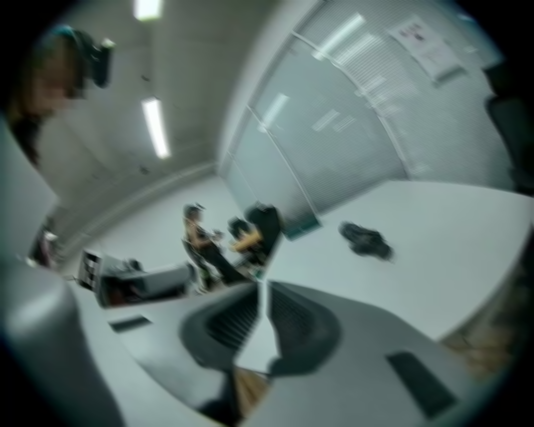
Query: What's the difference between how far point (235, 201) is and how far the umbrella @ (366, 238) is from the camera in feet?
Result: 9.2
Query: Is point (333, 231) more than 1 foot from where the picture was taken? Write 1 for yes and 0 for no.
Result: 1
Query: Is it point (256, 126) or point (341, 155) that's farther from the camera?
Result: point (256, 126)
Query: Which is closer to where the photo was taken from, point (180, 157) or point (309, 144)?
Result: point (309, 144)
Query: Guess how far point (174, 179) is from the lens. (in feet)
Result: 7.4
